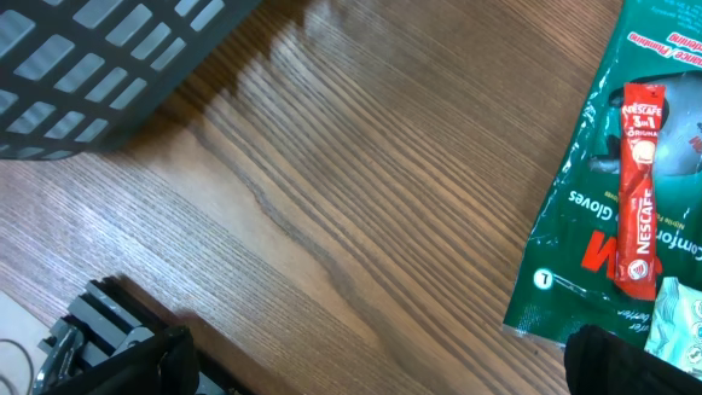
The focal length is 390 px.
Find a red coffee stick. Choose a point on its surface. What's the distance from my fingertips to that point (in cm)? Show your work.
Where the fingertips would meet: at (384, 347), depth ≈ 9.5 cm
Red coffee stick: at (643, 103), depth ≈ 28.3 cm
Forward = object depth - fingertip depth = 28.3 - 9.5 = 18.8 cm
Right of the fingertips ≈ 18.7 cm
Down from the fingertips ≈ -11.0 cm
Total distance = √(forward² + right² + down²) = √(18.8² + 18.7² + (-11.0)²) = 28.7 cm
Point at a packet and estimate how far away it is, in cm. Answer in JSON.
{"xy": [691, 40], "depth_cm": 28.7}
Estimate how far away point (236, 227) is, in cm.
29.9
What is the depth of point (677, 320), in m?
0.267
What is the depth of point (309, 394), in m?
0.294
